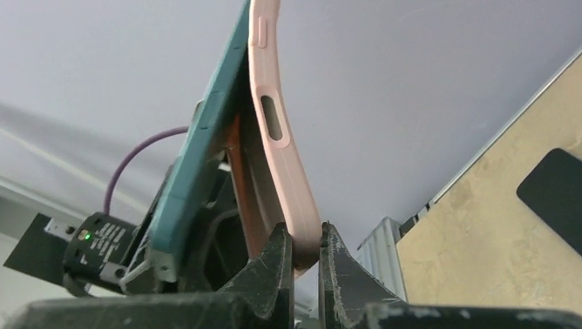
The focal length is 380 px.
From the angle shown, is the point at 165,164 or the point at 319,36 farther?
the point at 165,164

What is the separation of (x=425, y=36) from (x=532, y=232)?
0.296 meters

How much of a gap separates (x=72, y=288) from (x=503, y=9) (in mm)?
581

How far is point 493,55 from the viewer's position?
1.735ft

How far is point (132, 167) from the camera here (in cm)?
78.0

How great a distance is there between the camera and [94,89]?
69.4 cm

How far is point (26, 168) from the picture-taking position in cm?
85.4

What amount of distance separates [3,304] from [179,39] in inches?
106.69

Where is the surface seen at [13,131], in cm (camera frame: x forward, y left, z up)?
(79.7, 56.4, 6.5)

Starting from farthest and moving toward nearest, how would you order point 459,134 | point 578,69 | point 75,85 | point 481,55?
point 75,85 → point 459,134 → point 481,55 → point 578,69

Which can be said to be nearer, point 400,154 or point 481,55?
point 481,55

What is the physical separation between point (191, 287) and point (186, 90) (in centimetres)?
53.4

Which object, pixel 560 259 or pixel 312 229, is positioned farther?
pixel 560 259

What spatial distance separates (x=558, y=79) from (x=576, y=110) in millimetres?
68

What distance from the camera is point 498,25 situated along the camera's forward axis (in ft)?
1.669

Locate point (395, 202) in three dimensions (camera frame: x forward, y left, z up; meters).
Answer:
(0.687, -0.192, -0.070)

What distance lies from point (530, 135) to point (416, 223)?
9.42 inches

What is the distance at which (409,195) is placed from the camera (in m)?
0.674

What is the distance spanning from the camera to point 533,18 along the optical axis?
0.498 metres

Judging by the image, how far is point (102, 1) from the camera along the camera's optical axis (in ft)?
1.942

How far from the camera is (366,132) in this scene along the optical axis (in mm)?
621

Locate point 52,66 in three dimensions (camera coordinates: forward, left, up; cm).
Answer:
(68.2, 41.2, 16.9)

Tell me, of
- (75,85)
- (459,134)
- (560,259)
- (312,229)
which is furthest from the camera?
(75,85)
